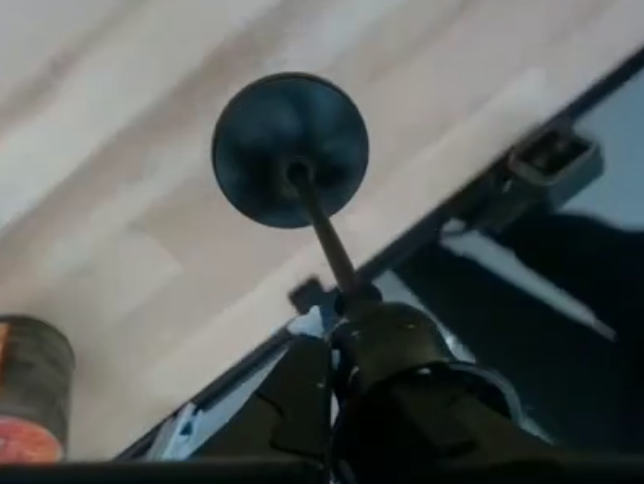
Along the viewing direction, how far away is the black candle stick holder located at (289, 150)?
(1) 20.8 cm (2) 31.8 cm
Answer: 1
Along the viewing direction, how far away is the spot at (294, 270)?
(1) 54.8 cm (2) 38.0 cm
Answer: 2
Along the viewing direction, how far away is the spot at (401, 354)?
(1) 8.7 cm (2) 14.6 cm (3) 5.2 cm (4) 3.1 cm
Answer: 1
